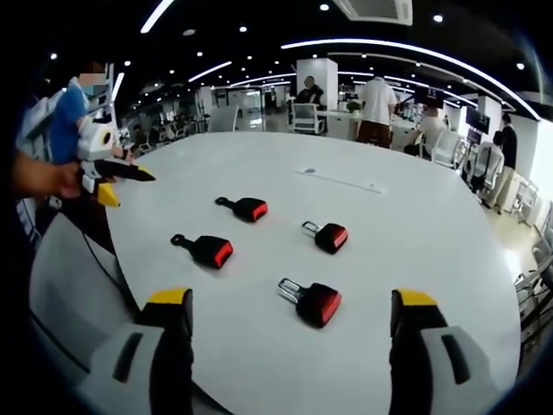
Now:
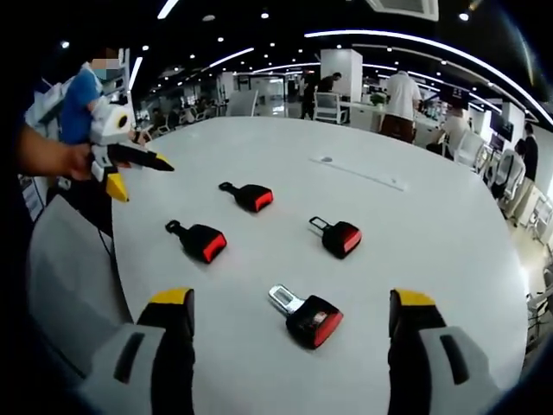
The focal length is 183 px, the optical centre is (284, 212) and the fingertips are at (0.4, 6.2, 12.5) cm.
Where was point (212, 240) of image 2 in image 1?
[220, 248]
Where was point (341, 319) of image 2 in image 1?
[341, 299]
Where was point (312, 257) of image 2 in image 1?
[307, 254]
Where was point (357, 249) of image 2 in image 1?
[345, 245]
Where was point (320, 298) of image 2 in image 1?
[321, 284]
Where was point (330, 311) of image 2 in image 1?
[331, 294]
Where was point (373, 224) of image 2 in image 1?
[358, 225]
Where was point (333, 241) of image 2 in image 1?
[325, 239]
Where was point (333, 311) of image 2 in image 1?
[333, 294]
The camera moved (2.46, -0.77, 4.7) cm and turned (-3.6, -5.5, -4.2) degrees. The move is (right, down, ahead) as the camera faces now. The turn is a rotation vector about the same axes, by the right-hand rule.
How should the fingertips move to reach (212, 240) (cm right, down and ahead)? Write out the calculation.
In image 1: (220, 248)
Lens distortion: small
Corrected for the turn = (220, 248) rotated by (3.6, 5.5, 4.2) degrees = (238, 231)
Disparity in x = 238 − 212 = 26 px
Pixels from centre = 238 − 284 = -46 px
Depth = (focal length × move right − pixels from centre × move ahead) / disparity = (183 × 2.46 − (-46) × 4.7) / 26 = (450.18 − (-216.2)) / 26 = 666.38 / 26 = 25.6 cm
Right of the camera ≈ -10.8 cm
Down from the camera ≈ 4.3 cm
From the fingertips = (right, down, depth) − fingertips = (-10.8, 4.3, 25.6) − (0.4, 6.2, 12.5) = (-11.2, -1.9, 13.1) cm
Would the fingertips close on that exact spot? no
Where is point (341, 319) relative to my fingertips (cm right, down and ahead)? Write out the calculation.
In image 1: (341, 299)
Lens distortion: too large to triangulate
Depth ≈ 16.7 cm
Right of the camera ≈ 6.3 cm
Down from the camera ≈ 11.7 cm
From the fingertips = (right, down, depth) − fingertips = (6.3, 11.7, 16.7) − (0.4, 6.2, 12.5) = (5.9, 5.5, 4.2) cm
Would the fingertips close on that exact spot? no
